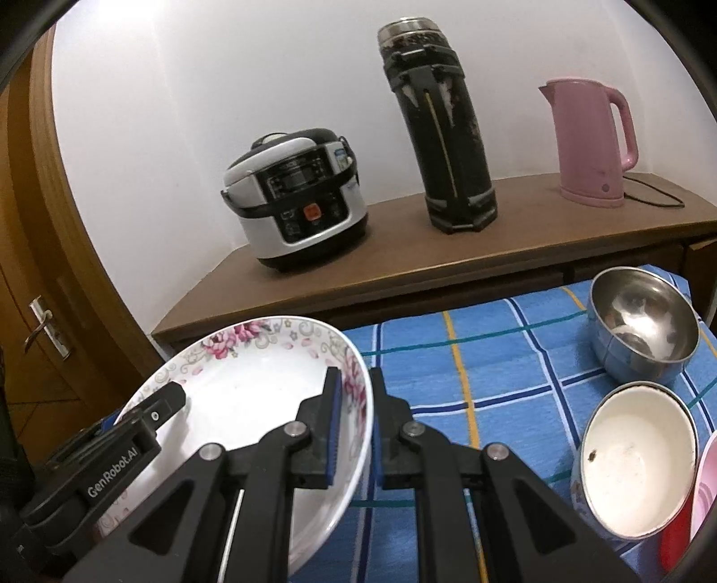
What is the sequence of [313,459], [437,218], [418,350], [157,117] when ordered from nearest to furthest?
[313,459] → [418,350] → [437,218] → [157,117]

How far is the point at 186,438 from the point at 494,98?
806mm

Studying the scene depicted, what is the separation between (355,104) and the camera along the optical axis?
0.519 metres

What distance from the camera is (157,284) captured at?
18.90 inches

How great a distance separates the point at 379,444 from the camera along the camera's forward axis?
0.072m

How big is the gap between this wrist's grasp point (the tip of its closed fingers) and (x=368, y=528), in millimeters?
115

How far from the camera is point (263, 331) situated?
0.177m

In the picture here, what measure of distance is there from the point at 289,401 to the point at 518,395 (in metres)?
0.177

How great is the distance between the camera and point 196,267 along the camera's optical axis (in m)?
0.608

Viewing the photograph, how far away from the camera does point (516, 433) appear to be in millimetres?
160

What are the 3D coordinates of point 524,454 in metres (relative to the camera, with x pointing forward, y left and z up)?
(0.144, -0.124, -0.105)

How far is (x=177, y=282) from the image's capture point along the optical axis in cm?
54.0

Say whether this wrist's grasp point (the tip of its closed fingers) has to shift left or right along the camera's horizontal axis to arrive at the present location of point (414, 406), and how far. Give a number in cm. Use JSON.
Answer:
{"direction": "right", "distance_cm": 5.3}

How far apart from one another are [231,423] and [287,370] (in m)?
0.051

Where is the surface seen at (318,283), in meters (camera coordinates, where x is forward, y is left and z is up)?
(0.363, 0.042, 0.030)

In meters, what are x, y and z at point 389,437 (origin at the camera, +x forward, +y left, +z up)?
(0.074, -0.012, -0.039)

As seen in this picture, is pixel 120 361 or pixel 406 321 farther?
pixel 120 361

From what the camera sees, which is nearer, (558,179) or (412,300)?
(412,300)

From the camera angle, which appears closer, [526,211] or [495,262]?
[495,262]

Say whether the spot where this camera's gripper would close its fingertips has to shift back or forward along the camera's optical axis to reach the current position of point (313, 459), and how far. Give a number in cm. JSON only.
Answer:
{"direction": "back", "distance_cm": 6.2}

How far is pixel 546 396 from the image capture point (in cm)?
17.2

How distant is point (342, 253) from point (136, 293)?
415 mm

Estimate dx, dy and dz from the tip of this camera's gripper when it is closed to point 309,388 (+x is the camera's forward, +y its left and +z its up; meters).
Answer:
(0.020, 0.024, -0.010)

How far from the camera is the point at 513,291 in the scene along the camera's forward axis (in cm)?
30.0

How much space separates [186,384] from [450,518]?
0.191 m

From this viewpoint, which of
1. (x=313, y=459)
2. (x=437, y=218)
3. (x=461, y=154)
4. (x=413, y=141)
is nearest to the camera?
(x=313, y=459)

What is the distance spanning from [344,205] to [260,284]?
0.186 m
